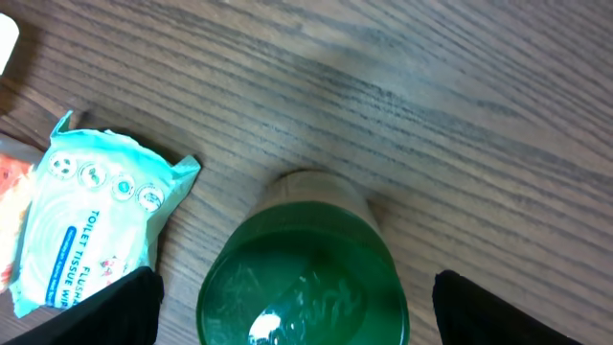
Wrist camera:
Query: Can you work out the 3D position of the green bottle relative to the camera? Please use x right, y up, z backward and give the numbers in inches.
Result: [0.0, -1.3, -3.5]
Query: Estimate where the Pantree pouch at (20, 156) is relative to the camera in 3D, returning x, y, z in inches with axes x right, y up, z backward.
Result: [-5.8, 0.3, -6.3]
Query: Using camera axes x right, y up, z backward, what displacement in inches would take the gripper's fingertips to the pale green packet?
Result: [-3.8, 0.9, -2.4]
